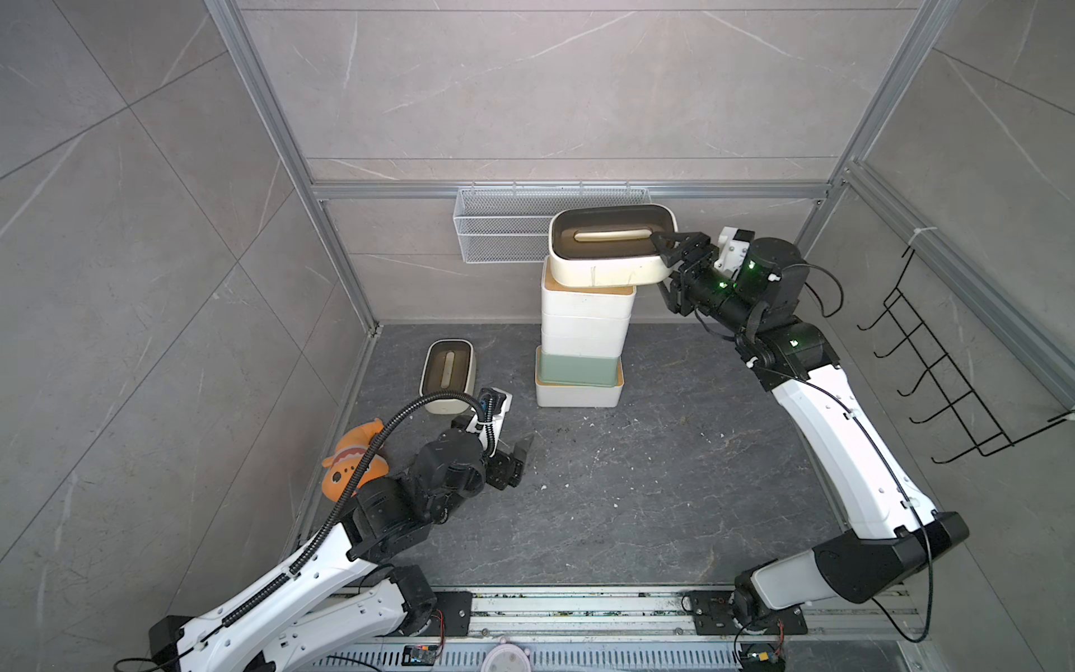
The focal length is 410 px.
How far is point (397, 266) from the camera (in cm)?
110.7
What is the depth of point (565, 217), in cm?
66.1
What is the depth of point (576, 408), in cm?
104.0
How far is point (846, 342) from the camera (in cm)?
94.2
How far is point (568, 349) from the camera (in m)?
0.90
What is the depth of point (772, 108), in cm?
82.5
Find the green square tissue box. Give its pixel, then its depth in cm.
(600, 371), 92.7 cm
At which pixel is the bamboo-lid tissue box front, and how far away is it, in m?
(603, 336), 0.840 m
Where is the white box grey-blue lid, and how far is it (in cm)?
(560, 335), 84.8 cm
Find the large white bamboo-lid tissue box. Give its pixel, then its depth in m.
(548, 393), 0.996 m
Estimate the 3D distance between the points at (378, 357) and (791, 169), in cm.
114.3
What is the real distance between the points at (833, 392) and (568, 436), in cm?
61.9
